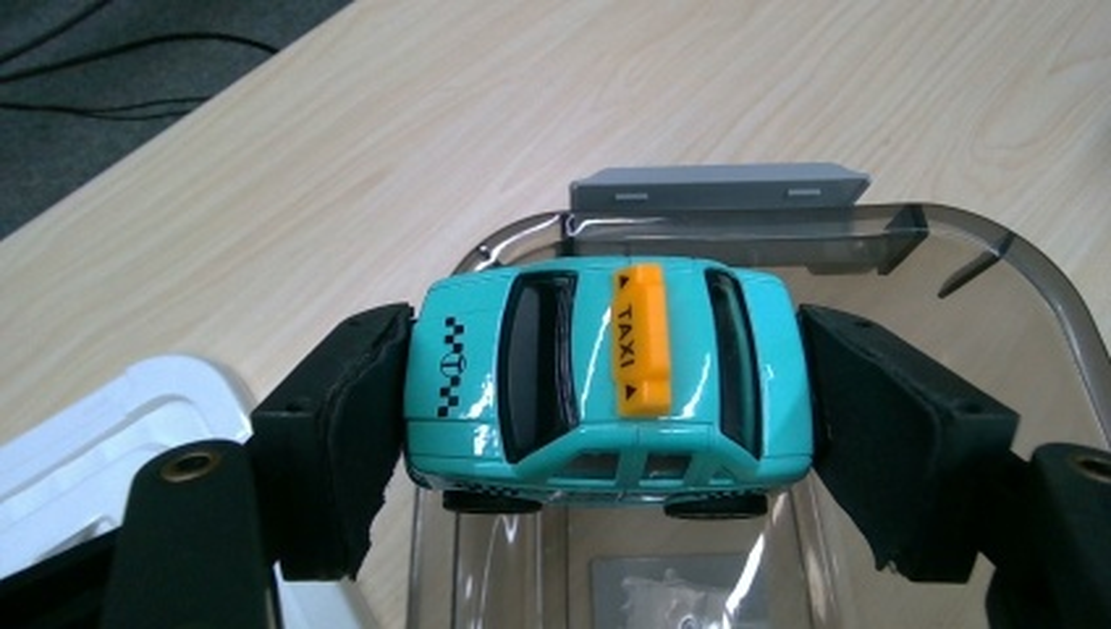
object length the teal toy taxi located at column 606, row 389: 6.1 cm
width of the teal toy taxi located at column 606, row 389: 3.8 cm
